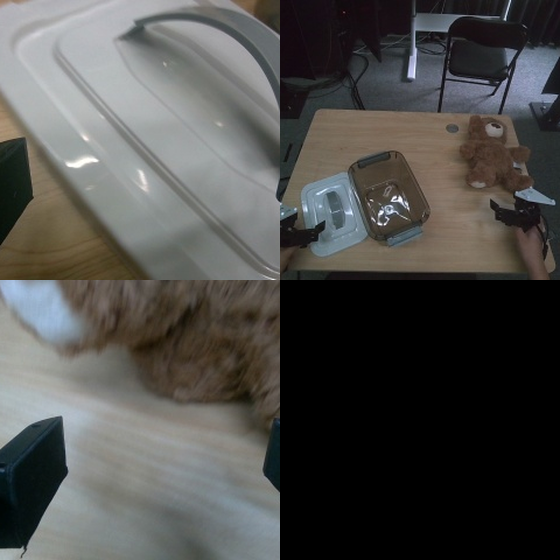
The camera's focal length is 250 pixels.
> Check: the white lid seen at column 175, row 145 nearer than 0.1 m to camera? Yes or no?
no
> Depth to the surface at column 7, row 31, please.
The surface at column 7, row 31 sits about 0.149 m away.
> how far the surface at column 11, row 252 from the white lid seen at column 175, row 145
Approximately 0.091 m.
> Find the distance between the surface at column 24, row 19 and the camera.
Somewhere near 0.160 m.
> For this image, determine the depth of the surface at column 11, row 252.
0.100 m or so.
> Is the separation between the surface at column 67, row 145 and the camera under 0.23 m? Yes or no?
yes
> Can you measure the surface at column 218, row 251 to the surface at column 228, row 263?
Approximately 0.006 m.
